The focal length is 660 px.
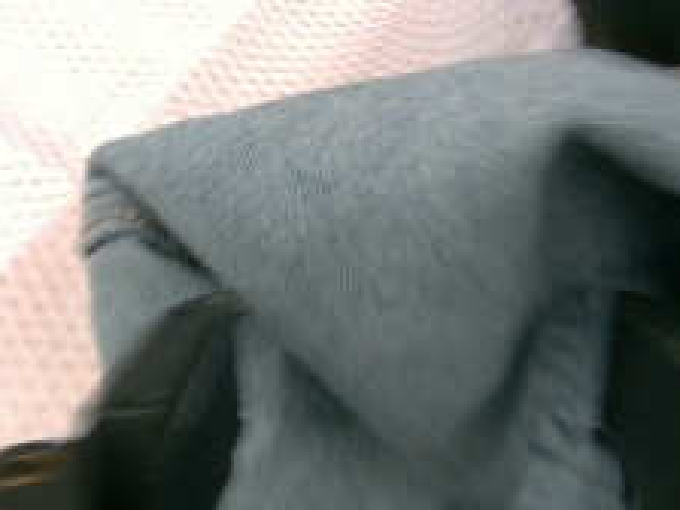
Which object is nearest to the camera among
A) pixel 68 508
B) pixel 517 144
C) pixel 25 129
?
pixel 68 508

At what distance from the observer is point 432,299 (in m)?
0.090

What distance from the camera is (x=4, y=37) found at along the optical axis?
27.1 centimetres

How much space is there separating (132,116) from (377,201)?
0.183 m

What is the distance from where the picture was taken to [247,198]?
0.096m

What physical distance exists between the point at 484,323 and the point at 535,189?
1.9cm

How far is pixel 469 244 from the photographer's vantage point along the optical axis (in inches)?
3.46

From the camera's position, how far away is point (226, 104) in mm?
251

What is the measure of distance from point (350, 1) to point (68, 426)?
0.640ft

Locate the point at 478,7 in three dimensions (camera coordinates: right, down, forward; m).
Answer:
(0.057, -0.101, 0.273)

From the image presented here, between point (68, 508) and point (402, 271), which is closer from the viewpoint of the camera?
point (68, 508)

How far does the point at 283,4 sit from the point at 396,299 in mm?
218

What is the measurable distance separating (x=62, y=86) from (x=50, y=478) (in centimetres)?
22.4

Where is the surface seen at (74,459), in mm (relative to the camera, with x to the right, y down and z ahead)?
(-27, 21, 67)

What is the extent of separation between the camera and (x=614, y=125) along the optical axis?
8.2cm

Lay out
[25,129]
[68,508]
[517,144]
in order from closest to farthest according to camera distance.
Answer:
1. [68,508]
2. [517,144]
3. [25,129]

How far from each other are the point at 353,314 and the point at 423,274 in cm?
1.1

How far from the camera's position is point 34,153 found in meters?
0.241

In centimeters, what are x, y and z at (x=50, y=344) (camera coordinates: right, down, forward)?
(-8.8, 2.7, 20.3)

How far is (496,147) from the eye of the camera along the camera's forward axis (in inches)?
3.37

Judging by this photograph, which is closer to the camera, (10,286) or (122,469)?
(122,469)

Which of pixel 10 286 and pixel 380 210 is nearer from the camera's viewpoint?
pixel 380 210

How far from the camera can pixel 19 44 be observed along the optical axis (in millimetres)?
269
